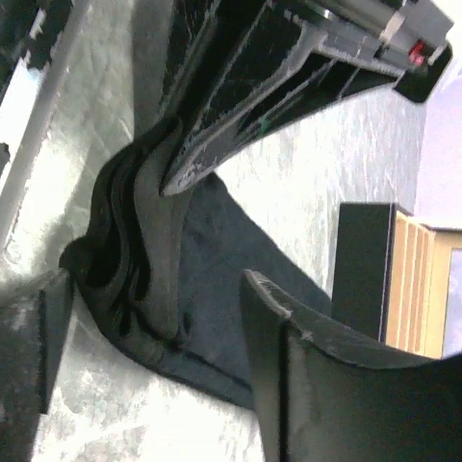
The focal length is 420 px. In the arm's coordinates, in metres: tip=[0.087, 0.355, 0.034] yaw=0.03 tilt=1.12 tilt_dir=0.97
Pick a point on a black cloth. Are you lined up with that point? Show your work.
Black cloth: pixel (174, 245)
Going straight down, the gripper lands at: (121, 276)
Gap right in the picture ≈ 0.032 m
Gap up in the picture ≈ 0.009 m
Picture right, in the arm's axes = (cos(yaw), sin(yaw)) = (cos(0.03), sin(0.03)) = (1.000, 0.030)
Picture up, in the arm's axes = (-sin(yaw), cos(yaw)) = (-0.030, 1.000)
Move = gap right · picture right + gap up · picture up = 0.032 · (1.000, 0.030) + 0.009 · (-0.030, 1.000) = (0.032, 0.010) m
Goal = tip + move = (0.087, 0.355) + (0.032, 0.010) = (0.119, 0.365) m
Distance to move = √(0.032² + 0.010²) = 0.034 m
Lined up (within 0.02 m)? 0.034 ≥ 0.02, so no
